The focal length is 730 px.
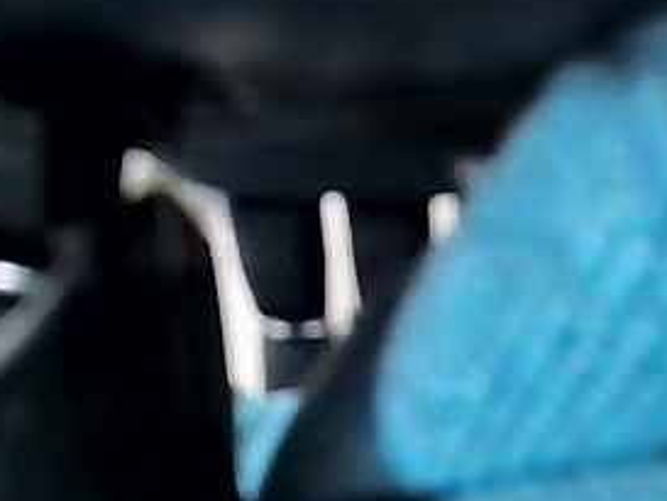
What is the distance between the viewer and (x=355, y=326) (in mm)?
68

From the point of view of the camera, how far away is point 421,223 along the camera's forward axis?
102 millimetres

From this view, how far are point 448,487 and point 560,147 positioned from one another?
28 millimetres

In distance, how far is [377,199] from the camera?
0.092 metres

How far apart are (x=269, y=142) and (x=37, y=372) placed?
0.027 metres

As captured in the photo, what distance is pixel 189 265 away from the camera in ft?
0.236

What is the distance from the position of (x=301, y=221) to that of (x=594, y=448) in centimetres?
6.8

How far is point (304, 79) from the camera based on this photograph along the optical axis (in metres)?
0.062

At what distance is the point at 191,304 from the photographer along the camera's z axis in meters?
0.072

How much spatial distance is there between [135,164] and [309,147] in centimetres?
1.5

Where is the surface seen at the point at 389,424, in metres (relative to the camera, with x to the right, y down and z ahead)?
(0.004, 0.014, 0.058)

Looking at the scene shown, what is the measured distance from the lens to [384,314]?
64mm

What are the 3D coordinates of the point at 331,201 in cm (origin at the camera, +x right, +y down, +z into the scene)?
(0.0, -0.7, 10.7)

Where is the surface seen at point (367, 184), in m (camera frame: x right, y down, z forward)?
(0.004, -0.007, 0.077)

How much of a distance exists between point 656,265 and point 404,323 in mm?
20

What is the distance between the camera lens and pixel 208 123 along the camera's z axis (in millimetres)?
69

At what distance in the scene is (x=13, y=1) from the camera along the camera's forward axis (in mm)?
61
